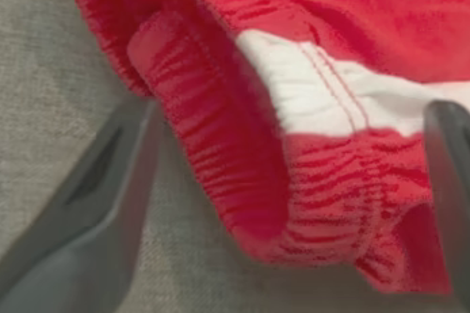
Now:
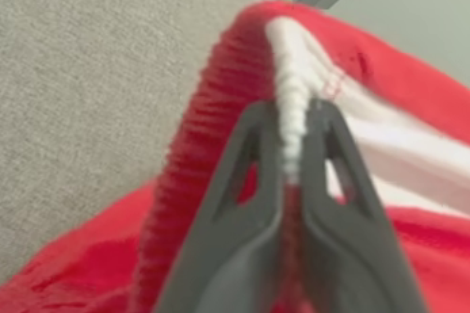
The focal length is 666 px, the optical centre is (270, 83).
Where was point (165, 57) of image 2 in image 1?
out of view
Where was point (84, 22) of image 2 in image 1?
out of view
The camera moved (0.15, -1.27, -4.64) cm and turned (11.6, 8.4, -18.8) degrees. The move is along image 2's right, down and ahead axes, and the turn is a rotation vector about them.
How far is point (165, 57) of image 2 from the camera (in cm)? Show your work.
Match in image 1: out of view, so can't triangulate
Depth by eye ~ 29.5 cm
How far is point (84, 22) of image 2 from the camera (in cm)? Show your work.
Match in image 1: out of view, so can't triangulate
Depth by eye ~ 27.0 cm
